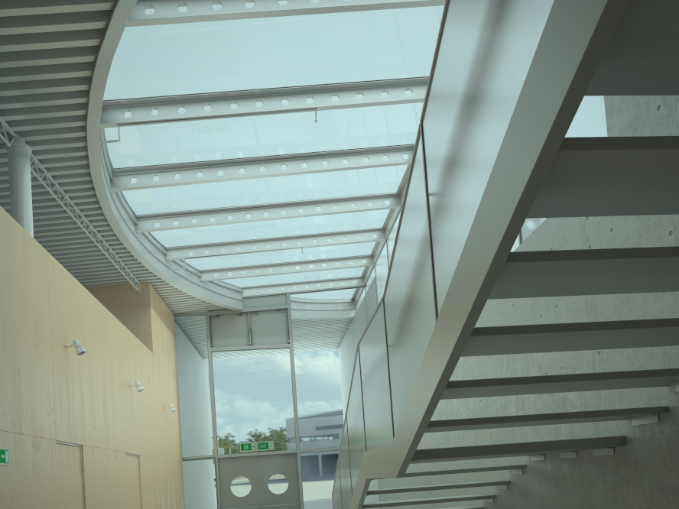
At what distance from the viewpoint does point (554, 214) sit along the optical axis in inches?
95.0

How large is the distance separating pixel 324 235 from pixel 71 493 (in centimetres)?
760

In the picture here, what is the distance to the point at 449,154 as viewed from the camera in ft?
9.44

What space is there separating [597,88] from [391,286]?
7.79 feet

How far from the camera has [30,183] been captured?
7535 millimetres

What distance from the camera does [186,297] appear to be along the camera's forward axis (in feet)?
48.5

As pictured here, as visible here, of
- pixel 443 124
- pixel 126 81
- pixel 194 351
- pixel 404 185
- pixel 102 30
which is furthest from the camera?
pixel 194 351

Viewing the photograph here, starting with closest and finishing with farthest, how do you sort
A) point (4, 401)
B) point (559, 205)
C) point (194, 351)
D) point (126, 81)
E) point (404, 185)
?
point (559, 205)
point (4, 401)
point (126, 81)
point (404, 185)
point (194, 351)

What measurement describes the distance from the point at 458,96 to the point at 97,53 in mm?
4744

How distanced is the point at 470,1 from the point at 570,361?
3.25m

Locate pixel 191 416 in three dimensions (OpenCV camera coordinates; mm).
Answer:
(-3587, 3803, 15353)

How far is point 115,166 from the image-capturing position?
31.8 feet

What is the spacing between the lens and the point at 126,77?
7826 millimetres

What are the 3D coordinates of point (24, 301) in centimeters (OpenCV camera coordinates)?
(-306, 46, 654)

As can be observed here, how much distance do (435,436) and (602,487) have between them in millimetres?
5098

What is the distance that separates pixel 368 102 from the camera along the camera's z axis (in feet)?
28.1

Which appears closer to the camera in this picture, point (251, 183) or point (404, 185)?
point (251, 183)

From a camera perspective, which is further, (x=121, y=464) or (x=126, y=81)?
(x=121, y=464)

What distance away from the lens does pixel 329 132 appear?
378 inches

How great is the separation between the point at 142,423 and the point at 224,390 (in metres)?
4.60

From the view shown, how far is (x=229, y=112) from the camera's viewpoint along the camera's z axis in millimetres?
8386

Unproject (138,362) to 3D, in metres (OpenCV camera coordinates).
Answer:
(-3.51, 1.85, 11.34)

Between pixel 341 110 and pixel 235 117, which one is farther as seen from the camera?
pixel 341 110
